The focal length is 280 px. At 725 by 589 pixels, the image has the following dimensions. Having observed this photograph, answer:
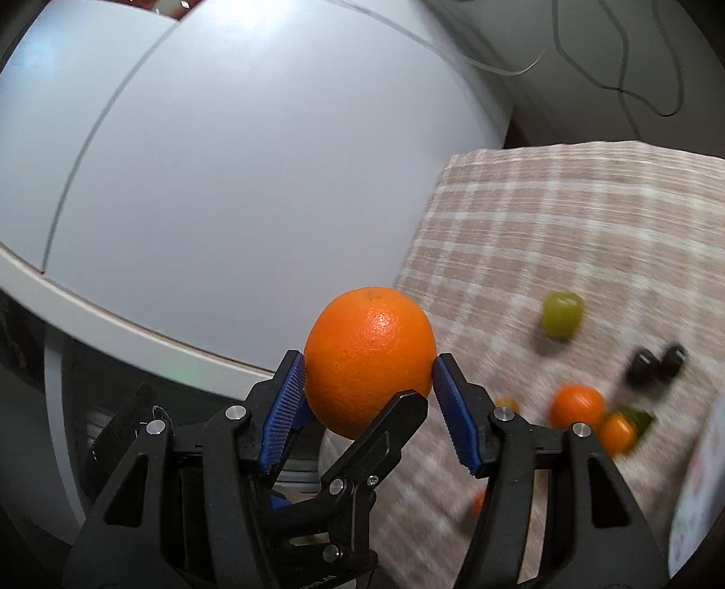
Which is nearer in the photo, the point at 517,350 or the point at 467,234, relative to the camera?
the point at 517,350

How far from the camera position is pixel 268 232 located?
0.267m

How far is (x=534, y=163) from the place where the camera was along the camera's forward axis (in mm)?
213

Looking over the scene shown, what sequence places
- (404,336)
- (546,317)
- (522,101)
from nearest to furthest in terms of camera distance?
(404,336) → (546,317) → (522,101)

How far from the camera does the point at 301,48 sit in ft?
0.731

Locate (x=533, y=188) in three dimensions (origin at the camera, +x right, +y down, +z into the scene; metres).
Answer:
(0.155, -0.095, 0.209)

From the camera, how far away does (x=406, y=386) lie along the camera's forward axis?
4.39 inches

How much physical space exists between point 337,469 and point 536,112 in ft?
2.076

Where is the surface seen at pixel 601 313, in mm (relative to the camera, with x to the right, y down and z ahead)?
(158, 14, 137)

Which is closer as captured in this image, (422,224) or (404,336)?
(404,336)

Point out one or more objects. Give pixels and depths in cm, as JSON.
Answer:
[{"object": "cloth", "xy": [570, 217], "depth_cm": 17.3}, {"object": "green fruit", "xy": [563, 313], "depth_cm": 14.2}, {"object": "white curved panel", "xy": [225, 180], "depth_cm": 23.3}]

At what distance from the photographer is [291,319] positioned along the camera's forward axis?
0.301 meters

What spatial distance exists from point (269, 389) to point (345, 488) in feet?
0.144

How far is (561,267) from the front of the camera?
0.171 meters

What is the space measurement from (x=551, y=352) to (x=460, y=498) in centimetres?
12.6

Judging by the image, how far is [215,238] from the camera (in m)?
0.243

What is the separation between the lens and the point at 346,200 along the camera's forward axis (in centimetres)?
30.0

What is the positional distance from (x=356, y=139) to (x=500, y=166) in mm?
162
